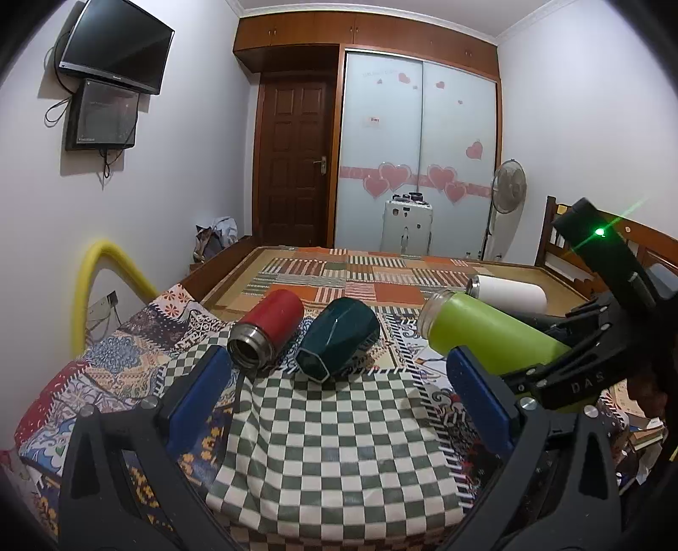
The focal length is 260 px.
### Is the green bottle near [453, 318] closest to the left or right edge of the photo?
right

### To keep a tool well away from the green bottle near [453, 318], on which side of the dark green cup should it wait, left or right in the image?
left

